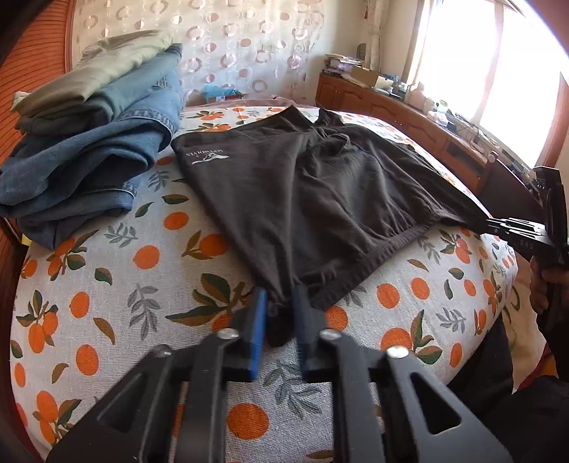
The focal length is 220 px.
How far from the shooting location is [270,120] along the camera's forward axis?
0.904 ft

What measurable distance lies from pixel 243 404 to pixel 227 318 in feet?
0.152

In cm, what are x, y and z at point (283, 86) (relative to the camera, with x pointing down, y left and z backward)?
(-141.8, -3.9, -166.4)

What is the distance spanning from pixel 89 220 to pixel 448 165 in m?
1.532

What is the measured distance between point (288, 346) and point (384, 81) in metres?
1.971

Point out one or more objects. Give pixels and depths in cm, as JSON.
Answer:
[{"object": "dark pants", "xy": [320, 192], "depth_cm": 18.0}, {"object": "bed", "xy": [149, 270], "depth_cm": 12.1}]

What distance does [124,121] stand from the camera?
97mm

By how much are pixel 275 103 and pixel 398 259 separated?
52.27 inches

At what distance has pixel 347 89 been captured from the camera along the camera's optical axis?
1.502m

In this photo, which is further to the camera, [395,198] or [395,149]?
[395,149]

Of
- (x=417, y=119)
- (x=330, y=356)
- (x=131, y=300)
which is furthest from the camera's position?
(x=417, y=119)

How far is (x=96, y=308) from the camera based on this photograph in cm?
9.6

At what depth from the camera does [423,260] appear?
158 millimetres

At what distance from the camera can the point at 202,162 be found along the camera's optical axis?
0.187m

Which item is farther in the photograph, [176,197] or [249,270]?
[176,197]

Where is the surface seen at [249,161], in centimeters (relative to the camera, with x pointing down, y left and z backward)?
(-7.6, 2.8, -19.7)

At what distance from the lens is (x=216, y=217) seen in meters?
0.152

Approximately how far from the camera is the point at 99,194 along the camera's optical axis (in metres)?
0.121
